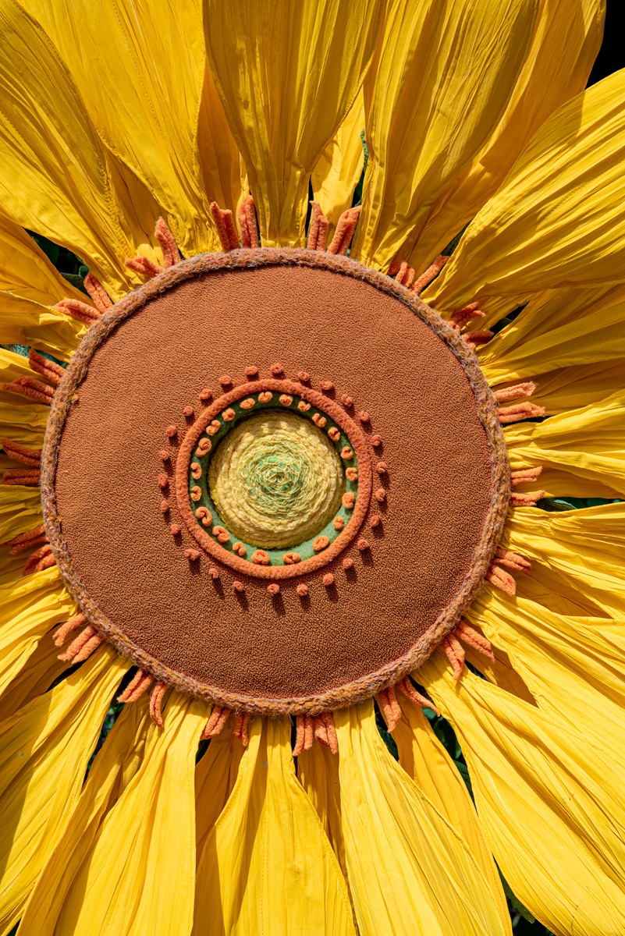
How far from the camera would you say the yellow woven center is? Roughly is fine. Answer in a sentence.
The yellow woven center lies at roughly 35 inches from the camera.

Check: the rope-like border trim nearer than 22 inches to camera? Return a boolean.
false

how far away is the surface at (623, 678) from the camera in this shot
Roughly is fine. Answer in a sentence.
Relative to the camera, the surface at (623, 678) sits at a depth of 35 inches.

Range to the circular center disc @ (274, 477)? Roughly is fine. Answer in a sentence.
The camera is separated from the circular center disc @ (274, 477) by 35 inches.

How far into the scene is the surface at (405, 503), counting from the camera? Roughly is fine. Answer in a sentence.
Looking through the camera, the surface at (405, 503) is about 35 inches away.

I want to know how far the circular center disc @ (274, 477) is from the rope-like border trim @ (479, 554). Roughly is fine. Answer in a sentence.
In the real scene, the circular center disc @ (274, 477) and the rope-like border trim @ (479, 554) are separated by 7 inches, point to point.

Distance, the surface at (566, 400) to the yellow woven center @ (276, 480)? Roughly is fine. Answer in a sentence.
The segment joining the surface at (566, 400) and the yellow woven center @ (276, 480) has a length of 11 inches.

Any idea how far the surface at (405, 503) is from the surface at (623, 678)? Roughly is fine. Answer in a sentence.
The actual distance between the surface at (405, 503) and the surface at (623, 678) is close to 10 inches.

